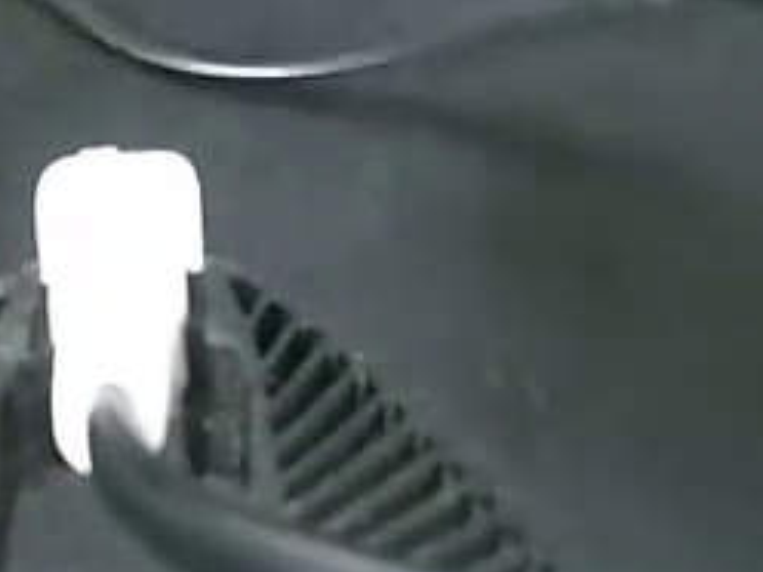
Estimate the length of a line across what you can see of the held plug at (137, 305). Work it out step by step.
Real size ≈ 1.3 cm
Endpoints: (48, 311), (190, 303)
Apparent size = √((190 − 48)² + (311 − 303)²) = 142 px
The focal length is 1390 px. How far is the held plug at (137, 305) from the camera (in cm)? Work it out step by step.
Distance from the camera = focal length × real size ÷ apparent size = 1390 × 1.3 ÷ 142 = 12.7 cm
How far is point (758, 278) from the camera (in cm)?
22.0
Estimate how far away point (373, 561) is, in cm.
9.0
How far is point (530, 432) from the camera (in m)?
0.21
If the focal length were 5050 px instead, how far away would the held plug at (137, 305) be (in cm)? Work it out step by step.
Distance from the camera = focal length × real size ÷ apparent size = 5050 × 1.3 ÷ 142 = 46.2 cm
